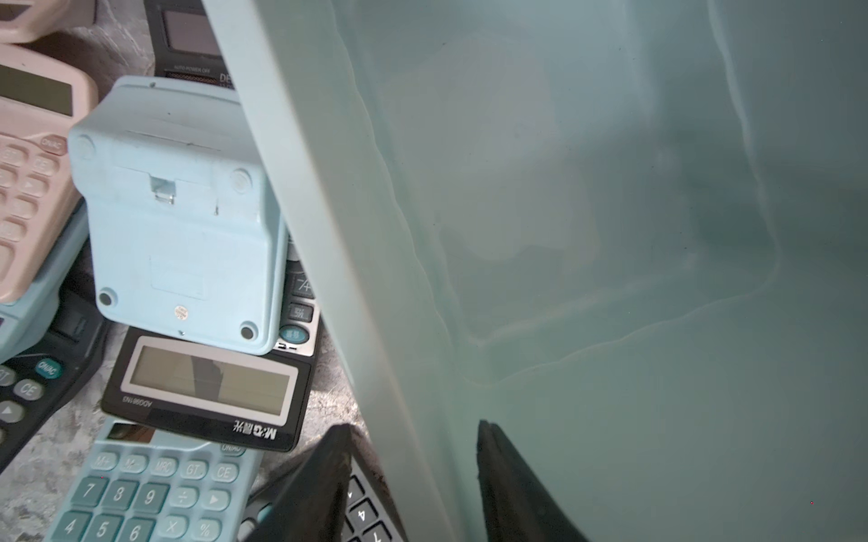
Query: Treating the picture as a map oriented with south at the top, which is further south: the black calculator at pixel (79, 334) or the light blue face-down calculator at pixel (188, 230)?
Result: the light blue face-down calculator
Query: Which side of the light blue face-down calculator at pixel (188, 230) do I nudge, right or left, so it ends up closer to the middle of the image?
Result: left
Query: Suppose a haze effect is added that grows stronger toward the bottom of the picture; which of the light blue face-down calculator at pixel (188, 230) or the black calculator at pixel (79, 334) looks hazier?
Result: the black calculator
